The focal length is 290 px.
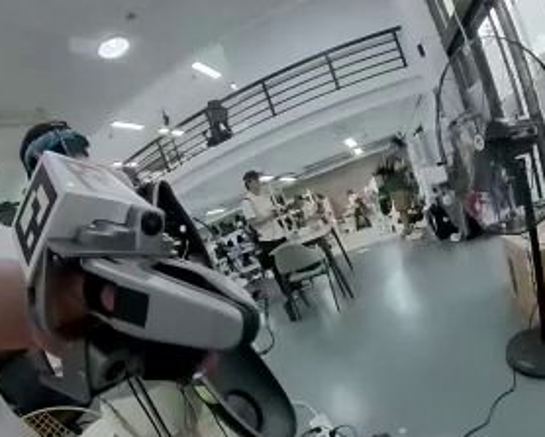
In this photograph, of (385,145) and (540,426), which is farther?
(385,145)

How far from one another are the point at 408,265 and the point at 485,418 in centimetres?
245.3

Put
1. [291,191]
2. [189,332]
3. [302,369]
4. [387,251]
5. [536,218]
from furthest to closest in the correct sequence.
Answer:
[291,191], [387,251], [302,369], [536,218], [189,332]

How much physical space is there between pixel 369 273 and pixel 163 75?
4.805m

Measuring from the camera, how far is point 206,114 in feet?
17.301

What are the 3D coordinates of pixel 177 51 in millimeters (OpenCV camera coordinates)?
(-1692, -2817, 5145)

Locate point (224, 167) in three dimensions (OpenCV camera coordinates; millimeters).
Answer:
(-789, -834, 5166)

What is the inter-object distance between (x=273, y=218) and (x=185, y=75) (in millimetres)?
3145

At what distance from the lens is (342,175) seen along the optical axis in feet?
15.915

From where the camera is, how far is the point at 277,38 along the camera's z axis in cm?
465.4

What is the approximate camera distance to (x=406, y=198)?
14.173 ft

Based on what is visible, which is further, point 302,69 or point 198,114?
point 198,114

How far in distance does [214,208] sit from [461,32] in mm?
4487

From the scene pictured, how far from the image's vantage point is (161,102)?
551.1 cm

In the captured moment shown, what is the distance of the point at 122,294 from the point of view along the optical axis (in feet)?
0.500

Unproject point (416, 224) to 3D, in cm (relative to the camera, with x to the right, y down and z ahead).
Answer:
(216.1, 1.8, 421.2)

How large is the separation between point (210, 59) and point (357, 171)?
10.010 feet

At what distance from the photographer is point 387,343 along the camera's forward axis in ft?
5.703

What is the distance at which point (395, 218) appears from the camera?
4.403 metres

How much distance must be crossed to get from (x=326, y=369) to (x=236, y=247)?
333.8 centimetres

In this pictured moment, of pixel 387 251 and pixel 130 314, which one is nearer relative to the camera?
pixel 130 314

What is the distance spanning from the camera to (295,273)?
2.757 metres

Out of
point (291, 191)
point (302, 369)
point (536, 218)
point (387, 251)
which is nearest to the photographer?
point (536, 218)
